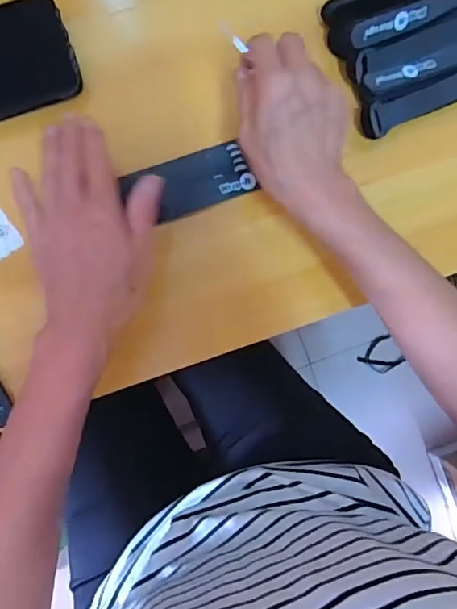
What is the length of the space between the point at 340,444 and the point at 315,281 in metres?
0.188

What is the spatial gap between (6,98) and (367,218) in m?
0.303

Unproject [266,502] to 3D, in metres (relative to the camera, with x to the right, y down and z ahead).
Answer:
(0.031, 0.161, 0.415)

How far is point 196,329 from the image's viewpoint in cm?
42.7

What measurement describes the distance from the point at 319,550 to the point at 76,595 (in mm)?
301

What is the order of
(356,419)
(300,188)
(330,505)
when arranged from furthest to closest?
(356,419) > (330,505) > (300,188)

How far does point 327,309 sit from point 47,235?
0.725ft

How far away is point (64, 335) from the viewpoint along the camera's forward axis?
32.0 centimetres

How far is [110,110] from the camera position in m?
0.427

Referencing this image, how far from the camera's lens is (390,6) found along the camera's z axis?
1.296ft

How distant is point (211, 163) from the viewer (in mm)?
414

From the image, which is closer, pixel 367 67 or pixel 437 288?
pixel 437 288

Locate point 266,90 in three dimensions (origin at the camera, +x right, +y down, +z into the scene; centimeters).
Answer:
(2.5, -14.2, 33.5)

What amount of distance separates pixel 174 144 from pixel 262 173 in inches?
4.38

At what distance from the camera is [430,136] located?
476 mm

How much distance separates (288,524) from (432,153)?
0.354 m

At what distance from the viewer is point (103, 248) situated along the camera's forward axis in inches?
13.10

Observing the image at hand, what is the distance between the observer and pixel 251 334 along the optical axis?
1.391ft

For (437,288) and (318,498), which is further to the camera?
(318,498)

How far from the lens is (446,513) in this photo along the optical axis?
83.8 centimetres

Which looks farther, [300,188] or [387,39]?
[387,39]

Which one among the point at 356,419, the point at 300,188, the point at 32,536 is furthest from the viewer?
the point at 356,419

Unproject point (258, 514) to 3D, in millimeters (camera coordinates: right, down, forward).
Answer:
(23, 159, 387)
